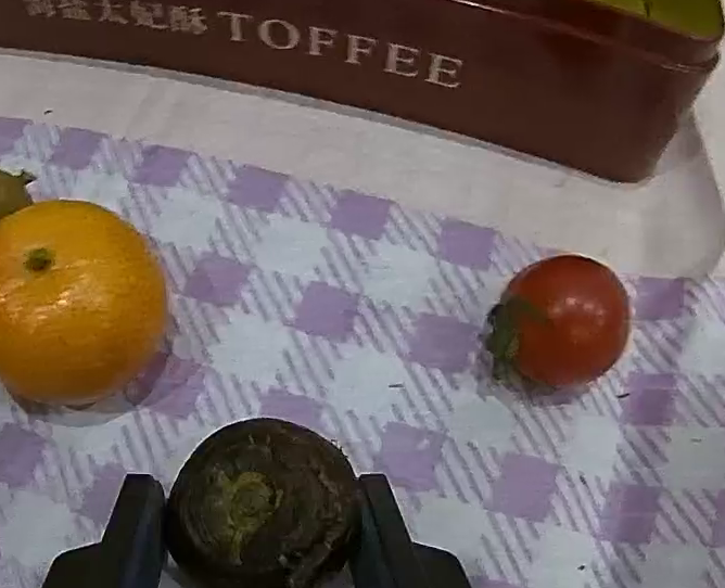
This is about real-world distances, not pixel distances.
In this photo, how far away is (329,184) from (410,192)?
0.020 m

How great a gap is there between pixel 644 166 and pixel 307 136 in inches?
3.53

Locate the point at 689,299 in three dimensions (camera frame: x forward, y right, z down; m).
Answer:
(0.149, 0.080, 0.001)

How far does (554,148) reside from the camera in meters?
0.167

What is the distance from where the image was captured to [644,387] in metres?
0.144

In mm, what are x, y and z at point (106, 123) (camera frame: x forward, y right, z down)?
(166, -67, -47)

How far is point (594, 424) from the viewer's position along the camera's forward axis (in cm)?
13.9

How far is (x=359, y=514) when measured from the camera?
107 mm

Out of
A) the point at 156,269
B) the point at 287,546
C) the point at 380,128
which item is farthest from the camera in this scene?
the point at 380,128

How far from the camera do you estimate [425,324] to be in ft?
0.482

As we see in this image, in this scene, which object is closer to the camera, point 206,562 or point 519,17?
point 206,562

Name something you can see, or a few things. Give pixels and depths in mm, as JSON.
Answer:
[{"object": "dark wrinkled round fruit", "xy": [263, 532], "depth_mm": 101}]

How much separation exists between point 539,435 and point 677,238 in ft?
0.222

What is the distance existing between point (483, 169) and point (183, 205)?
0.076 meters

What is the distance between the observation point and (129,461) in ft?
0.418

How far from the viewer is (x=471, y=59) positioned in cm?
14.9

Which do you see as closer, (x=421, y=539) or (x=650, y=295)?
(x=421, y=539)

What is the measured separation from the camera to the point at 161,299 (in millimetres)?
125
